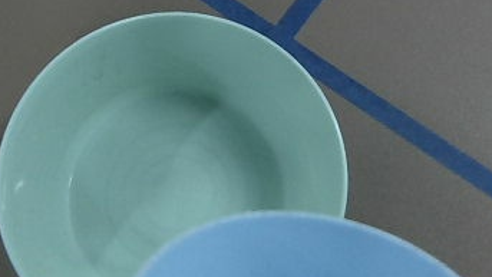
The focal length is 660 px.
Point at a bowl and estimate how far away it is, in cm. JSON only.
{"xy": [174, 121], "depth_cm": 27.5}
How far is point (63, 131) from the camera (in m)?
0.26
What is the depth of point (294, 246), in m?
0.18
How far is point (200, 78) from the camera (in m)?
0.27
